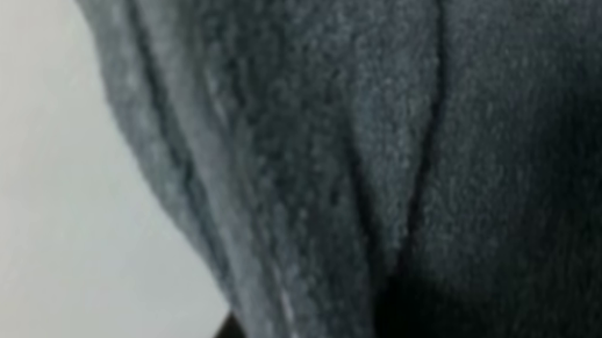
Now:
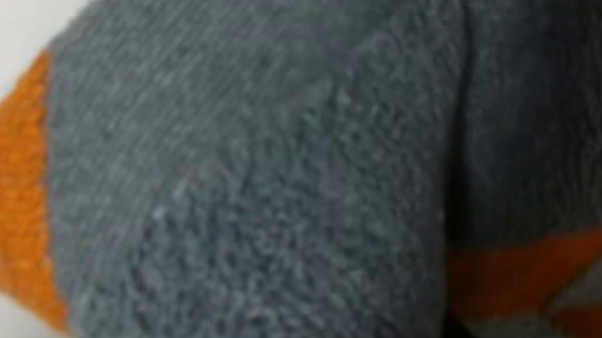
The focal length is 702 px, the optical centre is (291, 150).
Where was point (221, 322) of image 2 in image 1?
moved
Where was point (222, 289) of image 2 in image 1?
moved
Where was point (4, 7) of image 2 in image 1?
out of view
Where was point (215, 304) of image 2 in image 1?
moved
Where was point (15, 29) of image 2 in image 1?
out of view
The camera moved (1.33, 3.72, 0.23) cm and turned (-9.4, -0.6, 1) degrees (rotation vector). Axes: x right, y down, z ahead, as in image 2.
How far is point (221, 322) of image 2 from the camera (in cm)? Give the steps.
Match in image 1: it moved, so can't triangulate
Depth ≈ 8.8 cm
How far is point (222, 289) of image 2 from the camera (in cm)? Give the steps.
Match in image 1: it moved, so can't triangulate
Depth ≈ 8.8 cm
